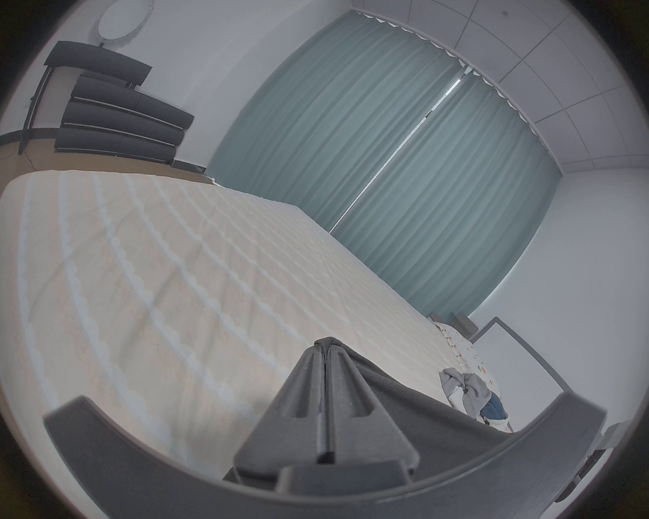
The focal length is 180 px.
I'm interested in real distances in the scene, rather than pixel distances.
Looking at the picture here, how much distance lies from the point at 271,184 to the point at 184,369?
1.705 metres

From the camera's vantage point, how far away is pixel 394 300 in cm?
102.7

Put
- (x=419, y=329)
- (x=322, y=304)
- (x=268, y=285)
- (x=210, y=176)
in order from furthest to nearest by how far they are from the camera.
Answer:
1. (x=210, y=176)
2. (x=419, y=329)
3. (x=322, y=304)
4. (x=268, y=285)

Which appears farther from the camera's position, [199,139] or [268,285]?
[199,139]

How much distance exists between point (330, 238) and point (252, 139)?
1.382m

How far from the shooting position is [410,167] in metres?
1.316

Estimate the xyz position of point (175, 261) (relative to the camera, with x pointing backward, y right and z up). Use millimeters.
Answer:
(-222, -231, -4)

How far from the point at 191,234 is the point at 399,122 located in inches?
69.39

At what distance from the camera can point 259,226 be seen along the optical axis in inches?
21.59

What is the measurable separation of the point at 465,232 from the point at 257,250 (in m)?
1.729

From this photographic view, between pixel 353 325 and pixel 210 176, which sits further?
pixel 210 176

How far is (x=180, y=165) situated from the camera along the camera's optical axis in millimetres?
1422

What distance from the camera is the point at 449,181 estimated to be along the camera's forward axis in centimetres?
126.6

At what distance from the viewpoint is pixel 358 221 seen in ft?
4.921

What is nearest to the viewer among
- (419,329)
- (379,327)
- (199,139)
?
(379,327)

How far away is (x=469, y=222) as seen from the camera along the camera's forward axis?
4.242ft

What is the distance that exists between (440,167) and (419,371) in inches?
62.52

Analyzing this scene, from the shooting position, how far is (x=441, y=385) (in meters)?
0.468

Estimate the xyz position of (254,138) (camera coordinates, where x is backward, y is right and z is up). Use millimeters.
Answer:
(-1518, -711, 1244)

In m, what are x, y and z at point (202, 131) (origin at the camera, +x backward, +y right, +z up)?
(-1.313, -1.241, 1.309)

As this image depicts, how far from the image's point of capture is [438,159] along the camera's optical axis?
4.081ft

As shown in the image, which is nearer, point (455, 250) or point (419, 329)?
point (419, 329)

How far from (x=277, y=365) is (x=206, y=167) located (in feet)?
7.618
